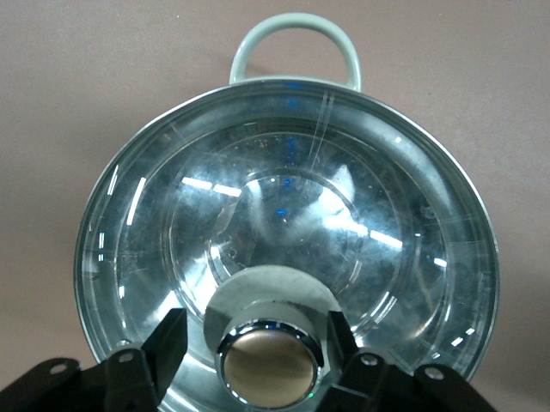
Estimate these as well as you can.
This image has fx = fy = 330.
[request] State how much farther from the camera the spot at (522, 287) is than the spot at (290, 207). (in millimetres)
[reply] 94
[request] State how much farther from the camera the spot at (69, 317) is than the spot at (354, 333). (in millimetres)
[reply] 124
[request] State how much farther from the camera the spot at (474, 211) is than the spot at (228, 365). (in millimetres)
[reply] 32
[request] Less than 200 millimeters between the lens and the spot at (488, 363)?
[reply] No.
[request] Length of the straight line joining the spot at (522, 287) and the spot at (228, 365), in millimetres?
[reply] 311
[request] The spot at (69, 317) is how far from the spot at (474, 211), in millimetres?
[reply] 389
